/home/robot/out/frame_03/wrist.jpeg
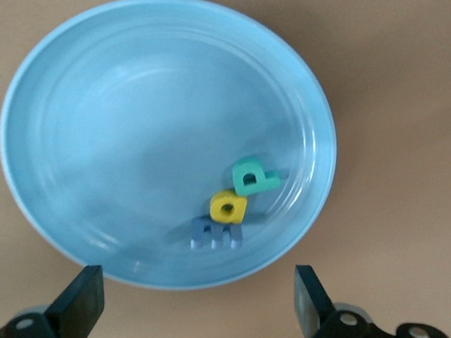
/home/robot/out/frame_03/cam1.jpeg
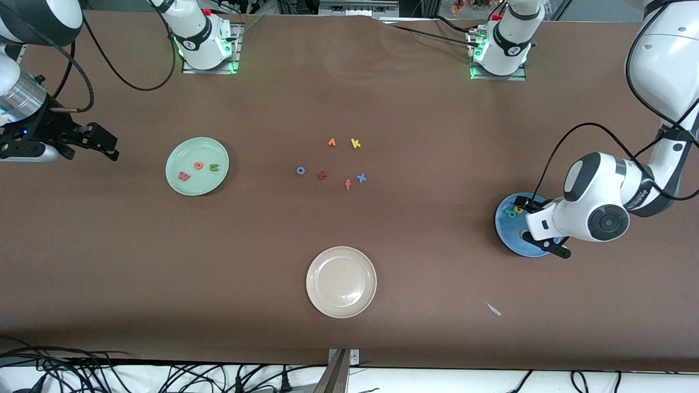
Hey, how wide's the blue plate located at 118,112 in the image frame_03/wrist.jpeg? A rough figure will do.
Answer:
~192 mm.
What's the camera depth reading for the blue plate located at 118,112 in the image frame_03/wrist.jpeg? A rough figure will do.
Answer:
~197 mm.
